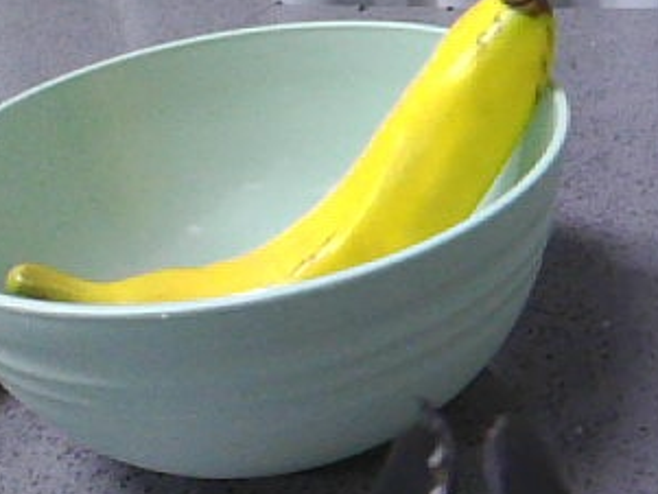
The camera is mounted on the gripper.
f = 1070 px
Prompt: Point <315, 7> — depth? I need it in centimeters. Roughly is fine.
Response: Its depth is about 77 cm.

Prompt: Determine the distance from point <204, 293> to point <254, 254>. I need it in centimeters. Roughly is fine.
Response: Roughly 3 cm in a straight line.

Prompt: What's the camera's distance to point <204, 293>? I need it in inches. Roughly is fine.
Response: 14 in or so.

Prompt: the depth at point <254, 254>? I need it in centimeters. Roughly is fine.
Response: 37 cm.

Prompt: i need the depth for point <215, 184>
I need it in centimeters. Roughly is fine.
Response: 42 cm or so.

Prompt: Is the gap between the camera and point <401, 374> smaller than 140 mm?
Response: No.

